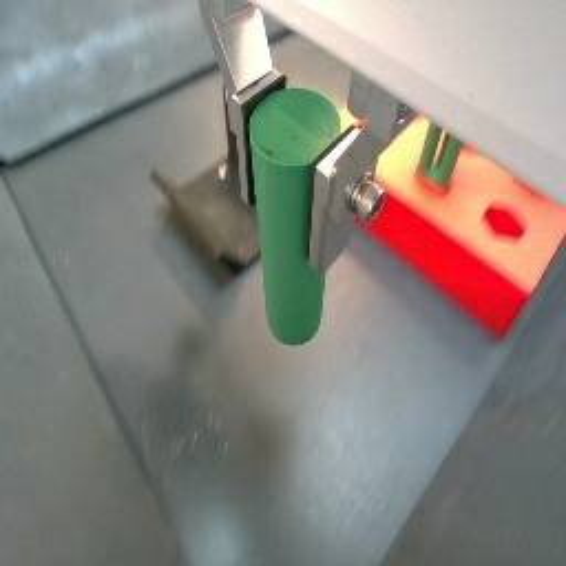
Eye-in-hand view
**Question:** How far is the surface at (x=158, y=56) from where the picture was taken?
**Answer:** 50.6cm

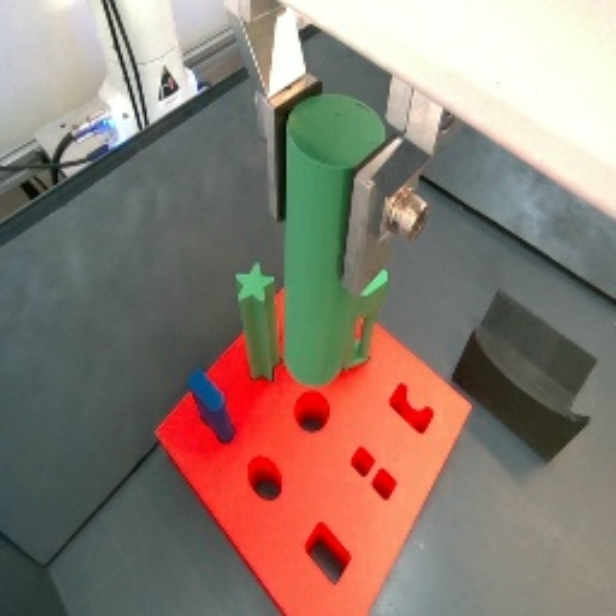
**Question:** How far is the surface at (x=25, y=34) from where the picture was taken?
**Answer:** 69.7cm

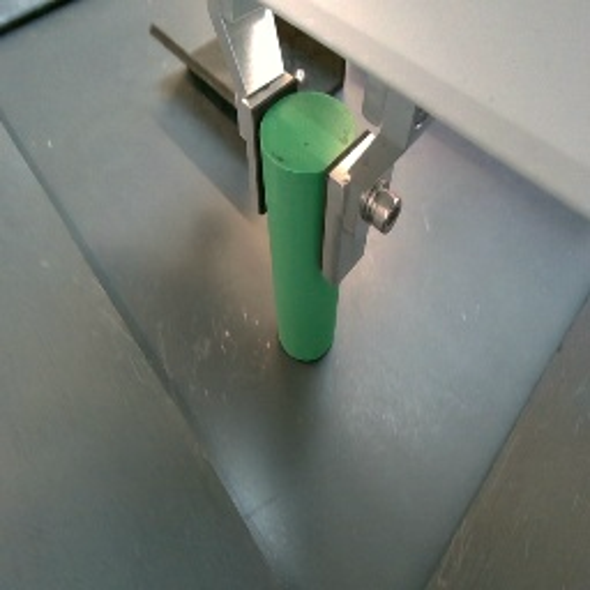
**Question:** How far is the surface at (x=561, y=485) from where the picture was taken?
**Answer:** 13.8cm

